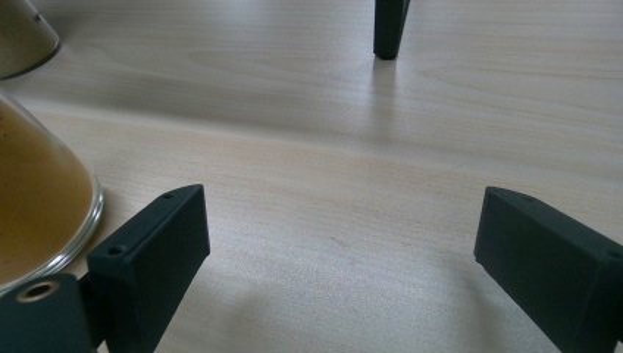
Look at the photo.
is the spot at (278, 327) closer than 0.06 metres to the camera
no
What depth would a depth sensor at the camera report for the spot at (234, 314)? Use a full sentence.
In camera coordinates, the spot at (234, 314) has a depth of 0.140 metres.
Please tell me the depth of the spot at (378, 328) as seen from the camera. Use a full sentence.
The camera sees the spot at (378, 328) at a depth of 0.129 metres.
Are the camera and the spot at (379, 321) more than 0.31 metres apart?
no
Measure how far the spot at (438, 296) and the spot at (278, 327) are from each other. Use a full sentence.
The distance of the spot at (438, 296) from the spot at (278, 327) is about 0.068 metres.
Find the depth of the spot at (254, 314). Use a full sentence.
As far as I can tell, the spot at (254, 314) is 0.139 metres from the camera.
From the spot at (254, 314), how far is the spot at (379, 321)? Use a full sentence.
The Euclidean distance from the spot at (254, 314) to the spot at (379, 321) measures 0.053 metres.
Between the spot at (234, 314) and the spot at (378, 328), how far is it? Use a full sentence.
distance from the spot at (378, 328) to the spot at (234, 314) is roughly 0.062 metres
